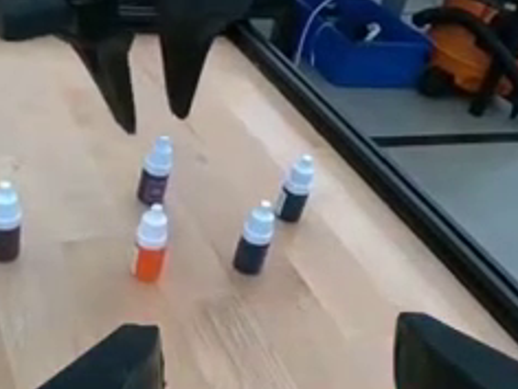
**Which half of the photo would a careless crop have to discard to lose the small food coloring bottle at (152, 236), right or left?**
left

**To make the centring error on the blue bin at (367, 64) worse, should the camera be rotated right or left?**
left

